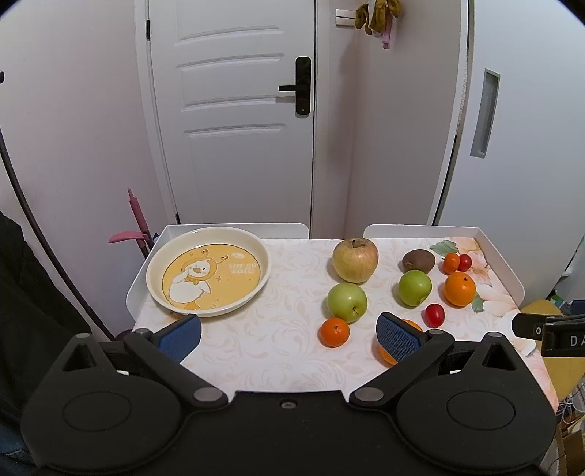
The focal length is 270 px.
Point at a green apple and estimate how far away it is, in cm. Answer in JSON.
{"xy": [346, 298], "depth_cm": 34.7}
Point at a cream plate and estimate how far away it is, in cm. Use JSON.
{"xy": [208, 271], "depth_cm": 44.2}
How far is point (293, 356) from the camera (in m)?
0.329
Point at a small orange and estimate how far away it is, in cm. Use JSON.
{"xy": [460, 286], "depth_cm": 36.6}
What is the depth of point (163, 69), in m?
0.970
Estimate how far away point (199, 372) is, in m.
0.307
